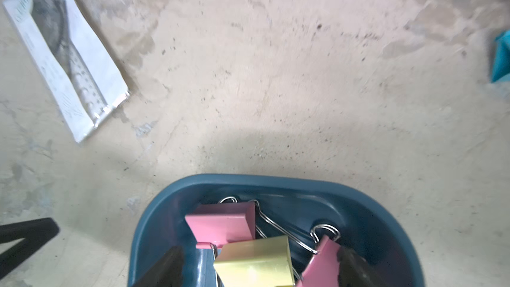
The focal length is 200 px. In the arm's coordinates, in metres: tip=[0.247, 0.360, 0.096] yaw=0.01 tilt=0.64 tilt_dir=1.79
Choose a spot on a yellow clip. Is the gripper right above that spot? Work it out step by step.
Yellow clip: at (252, 265)
Going straight down, the gripper lands at: (274, 225)
Gap right in the picture ≈ -0.013 m
Gap up in the picture ≈ -0.019 m
Picture right, in the arm's axes = (cos(yaw), sin(yaw)) = (cos(0.01), sin(0.01)) = (1.000, 0.010)
Picture up, in the arm's axes = (-sin(yaw), cos(yaw)) = (-0.010, 1.000)
Move = gap right · picture right + gap up · picture up = -0.013 · (1.000, 0.010) + (-0.019) · (-0.010, 1.000) = (-0.013, -0.019) m
Target = tip + move = (0.247, 0.360) + (-0.013, -0.019) = (0.234, 0.341) m
Length of the move = √((-0.013)² + (-0.019)²) = 0.023 m
Lined up (within 0.02 m)? 0.023 ≥ 0.02, so no
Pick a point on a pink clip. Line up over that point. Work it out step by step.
Pink clip: at (220, 224)
Going straight down, the gripper lands at: (274, 225)
Gap right in the picture ≈ -0.039 m
Gap up in the picture ≈ 0.004 m
Picture right, in the arm's axes = (cos(yaw), sin(yaw)) = (cos(0.01), sin(0.01)) = (1.000, 0.010)
Picture up, in the arm's axes = (-sin(yaw), cos(yaw)) = (-0.010, 1.000)
Move = gap right · picture right + gap up · picture up = -0.039 · (1.000, 0.010) + 0.004 · (-0.010, 1.000) = (-0.039, 0.004) m
Target = tip + move = (0.247, 0.360) + (-0.039, 0.004) = (0.208, 0.364) m
Length of the move = √((-0.039)² + 0.004²) = 0.039 m
Lined up before the move (within 0.02 m)? 0.039 ≥ 0.02, so no
